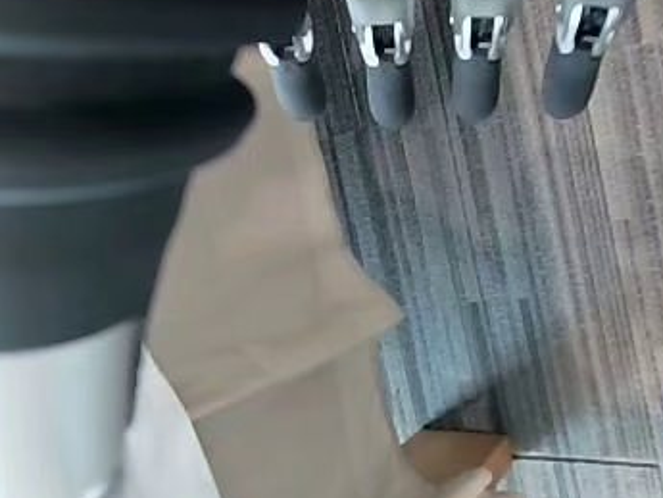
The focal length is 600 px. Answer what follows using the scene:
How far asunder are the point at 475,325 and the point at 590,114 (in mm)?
294

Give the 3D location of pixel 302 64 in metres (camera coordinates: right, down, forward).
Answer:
(-0.007, -0.045, 0.148)

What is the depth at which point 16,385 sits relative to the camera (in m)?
0.063

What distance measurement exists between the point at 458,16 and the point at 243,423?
1.264ft

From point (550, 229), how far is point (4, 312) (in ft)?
2.252

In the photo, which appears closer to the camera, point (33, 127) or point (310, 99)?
point (33, 127)

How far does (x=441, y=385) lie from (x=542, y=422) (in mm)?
138

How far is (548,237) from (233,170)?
39.5 cm

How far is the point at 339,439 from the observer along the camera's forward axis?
537mm

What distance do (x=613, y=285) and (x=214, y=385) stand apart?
1.477ft

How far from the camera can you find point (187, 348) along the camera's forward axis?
43.6cm

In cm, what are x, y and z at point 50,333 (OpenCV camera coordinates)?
(-2.6, 0.8, 6.1)

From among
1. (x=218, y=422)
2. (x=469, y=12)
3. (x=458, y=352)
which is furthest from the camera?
(x=458, y=352)

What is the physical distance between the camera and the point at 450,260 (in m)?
0.766

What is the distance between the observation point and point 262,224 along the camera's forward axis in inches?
19.11

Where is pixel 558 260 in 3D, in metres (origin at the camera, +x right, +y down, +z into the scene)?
(0.263, 0.014, 0.684)

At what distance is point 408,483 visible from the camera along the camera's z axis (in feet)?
1.964

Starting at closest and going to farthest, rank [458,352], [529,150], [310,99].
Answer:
[310,99] → [529,150] → [458,352]

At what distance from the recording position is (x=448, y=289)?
30.49 inches

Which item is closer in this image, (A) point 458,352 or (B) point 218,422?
(B) point 218,422

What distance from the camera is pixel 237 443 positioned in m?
0.461

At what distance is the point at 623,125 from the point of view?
0.614 metres
